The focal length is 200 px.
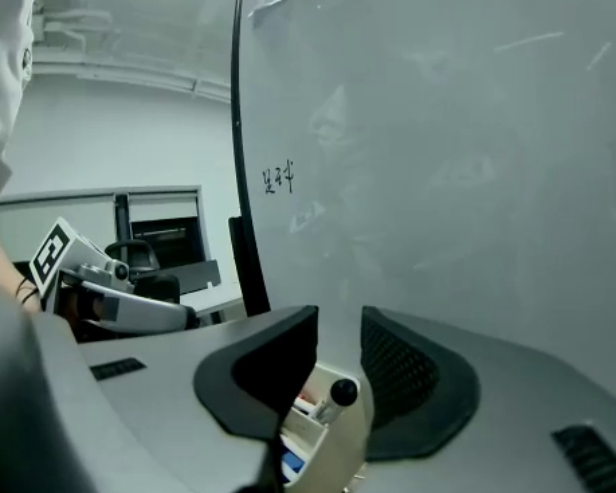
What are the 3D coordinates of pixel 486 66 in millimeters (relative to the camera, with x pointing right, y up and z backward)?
(94, 95, -56)

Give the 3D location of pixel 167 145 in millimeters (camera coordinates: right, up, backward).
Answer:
(-1543, 989, -1828)

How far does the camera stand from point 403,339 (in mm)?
75

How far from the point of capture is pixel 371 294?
14.5cm

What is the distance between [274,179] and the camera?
195mm

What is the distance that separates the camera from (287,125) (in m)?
0.169

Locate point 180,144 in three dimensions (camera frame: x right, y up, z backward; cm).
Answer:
(-143.5, 104.1, -191.3)

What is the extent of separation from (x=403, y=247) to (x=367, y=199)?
0.041 m

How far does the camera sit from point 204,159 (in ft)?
6.856

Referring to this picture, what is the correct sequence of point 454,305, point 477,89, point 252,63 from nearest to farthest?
point 477,89, point 454,305, point 252,63

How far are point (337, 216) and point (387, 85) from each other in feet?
0.329

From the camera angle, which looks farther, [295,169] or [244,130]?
[244,130]

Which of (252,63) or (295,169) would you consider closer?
(295,169)

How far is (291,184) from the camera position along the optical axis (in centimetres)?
17.9

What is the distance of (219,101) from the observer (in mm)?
2123

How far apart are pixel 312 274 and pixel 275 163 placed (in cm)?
11.2

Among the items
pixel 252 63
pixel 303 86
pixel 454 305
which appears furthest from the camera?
pixel 252 63

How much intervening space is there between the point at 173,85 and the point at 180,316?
2.516 meters

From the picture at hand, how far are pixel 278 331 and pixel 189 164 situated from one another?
8.117 ft

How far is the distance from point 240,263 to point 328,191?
0.511ft

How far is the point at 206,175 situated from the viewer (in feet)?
6.916

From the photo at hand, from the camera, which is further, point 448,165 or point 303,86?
point 303,86

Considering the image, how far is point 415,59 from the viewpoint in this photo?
81 mm
